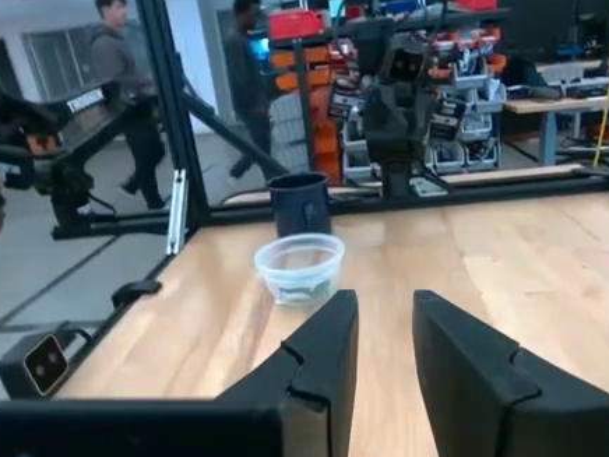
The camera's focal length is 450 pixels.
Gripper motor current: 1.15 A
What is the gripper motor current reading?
1.15 A
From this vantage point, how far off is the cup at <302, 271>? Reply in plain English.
Its depth is about 19.4 inches.
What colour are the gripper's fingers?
Black or dark grey.
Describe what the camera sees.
A light wooden table stretches out in front of a dark two-fingered gripper, with a clear round tub and a dark cup-like container standing on it. A black metal frame and robot arms surround the table. Behind it are two people on the left and shelves of bins and equipment.
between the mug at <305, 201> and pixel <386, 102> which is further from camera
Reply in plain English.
I'd go with the mug at <305, 201>.
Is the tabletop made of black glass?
No, it looks like light wood.
